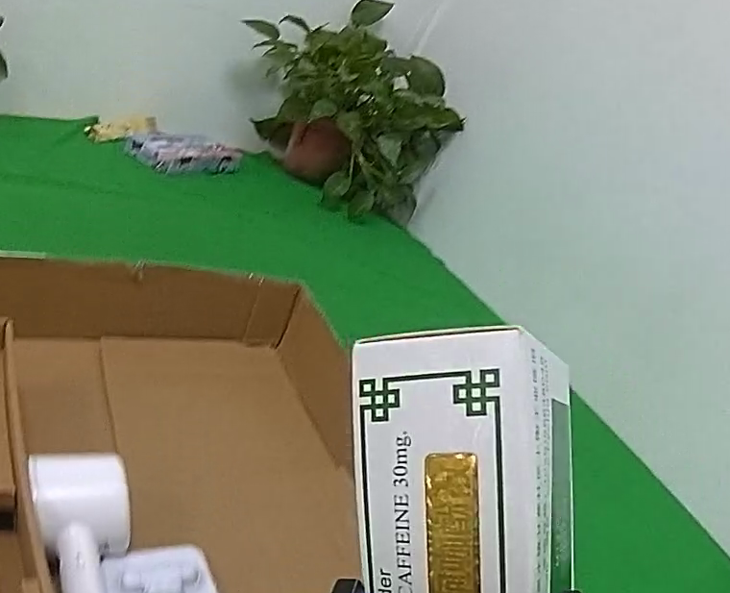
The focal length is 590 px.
Distance from camera: which is greater, the spot at column 501, row 100 or the tall white medicine box? Answer in a sentence. Write None for anything that's not in the picture. -> The spot at column 501, row 100, it's more distant.
Is there an open cardboard box in this image? Reply YES or NO. -> YES
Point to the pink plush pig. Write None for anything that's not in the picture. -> None
